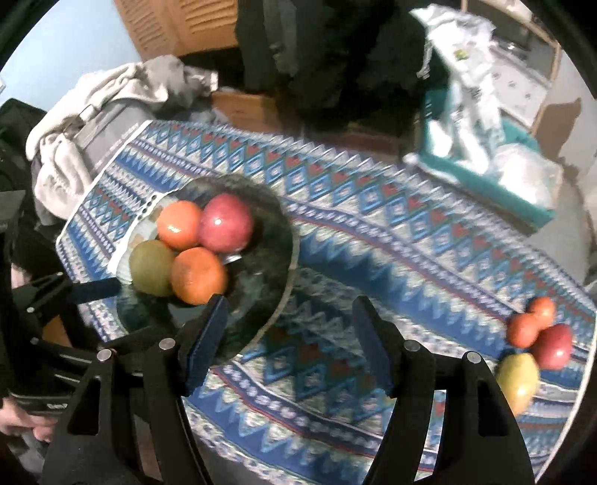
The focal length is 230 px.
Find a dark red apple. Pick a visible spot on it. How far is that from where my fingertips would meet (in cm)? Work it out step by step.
Where the fingertips would meet: at (290, 304), depth: about 12.9 cm
Dark red apple: at (227, 221), depth: about 23.3 cm
Ahead = object depth - fingertip depth = 23.3 - 12.9 = 10.4 cm
Right of the fingertips: about -6.5 cm
Down from the fingertips: about -5.7 cm
Distance = sqrt(ahead^2 + right^2 + down^2) = sqrt(10.4^2 + (-6.5)^2 + (-5.7)^2) = 13.5 cm
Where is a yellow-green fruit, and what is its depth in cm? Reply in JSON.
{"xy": [152, 258], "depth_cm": 23.4}
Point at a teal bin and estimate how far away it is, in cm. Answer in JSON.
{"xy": [475, 184], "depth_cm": 30.3}
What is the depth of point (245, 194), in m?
0.269
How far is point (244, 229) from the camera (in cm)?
23.9
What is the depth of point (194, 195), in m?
0.291
